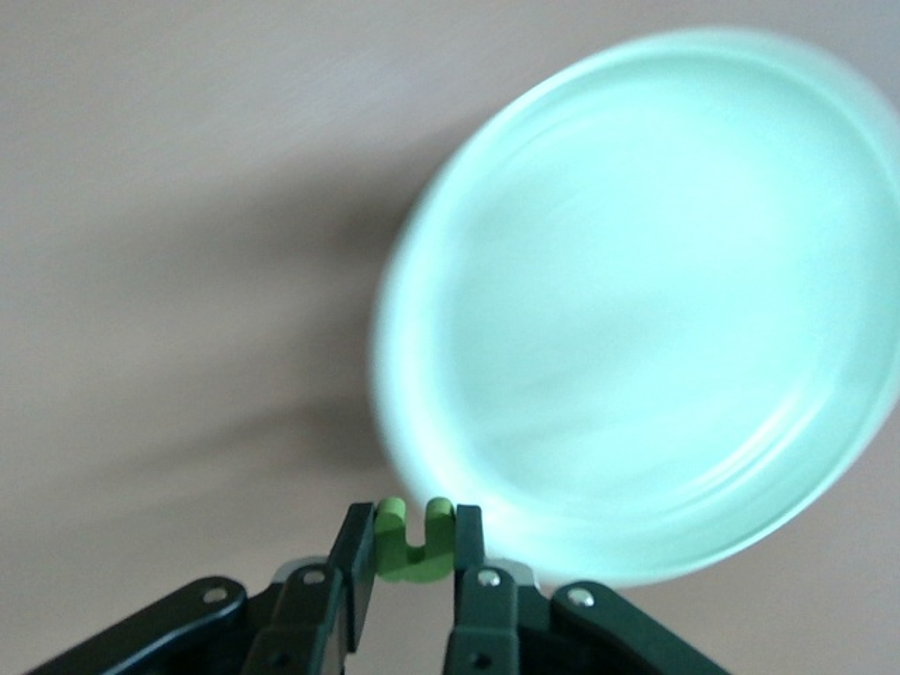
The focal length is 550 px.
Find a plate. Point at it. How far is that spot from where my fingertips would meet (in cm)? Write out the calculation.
Where the fingertips would meet: at (417, 537), depth ≈ 16.4 cm
Plate: at (633, 308), depth ≈ 20.6 cm
Forward = object depth - fingertip depth = 20.6 - 16.4 = 4.2 cm
Right of the fingertips ≈ 7.9 cm
Down from the fingertips ≈ -7.2 cm
Total distance = √(forward² + right² + down²) = √(4.2² + 7.9² + (-7.2)²) = 11.5 cm
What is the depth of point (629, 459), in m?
0.23
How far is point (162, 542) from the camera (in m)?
0.22
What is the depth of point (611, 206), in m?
0.19
